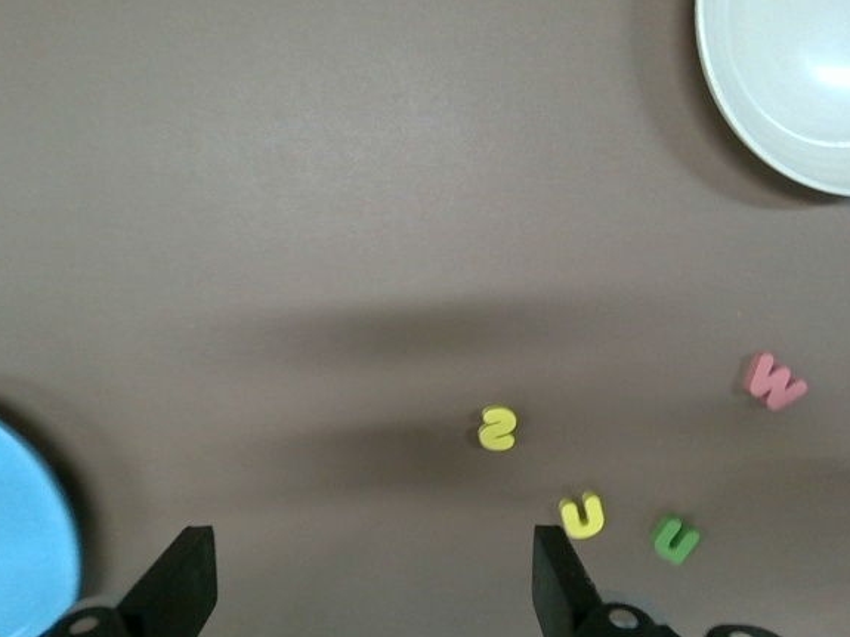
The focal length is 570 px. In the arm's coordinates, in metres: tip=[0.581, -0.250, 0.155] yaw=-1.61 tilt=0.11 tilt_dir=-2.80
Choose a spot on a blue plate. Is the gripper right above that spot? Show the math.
Blue plate: pixel (8, 550)
Where the gripper would land: (380, 379)
Offset right in the image ≈ -0.216 m
Offset up in the image ≈ -0.093 m
Image right, in the arm's axes = (cos(yaw), sin(yaw)) = (cos(-1.61), sin(-1.61)) = (-0.039, -0.999)
Image up, in the arm's axes = (-sin(yaw), cos(yaw)) = (0.999, -0.039)
Move = offset right * image right + offset up * image up = -0.216 * (-0.039, -0.999) + (-0.093) * (0.999, -0.039) = (-0.084, 0.219) m
New position = tip + move = (0.581, -0.250) + (-0.084, 0.219) = (0.497, -0.031) m
Distance to move = sqrt((-0.084)^2 + 0.219^2) = 0.235 m
Lined up (within 0.02 m)? 0.235 >= 0.02, so no
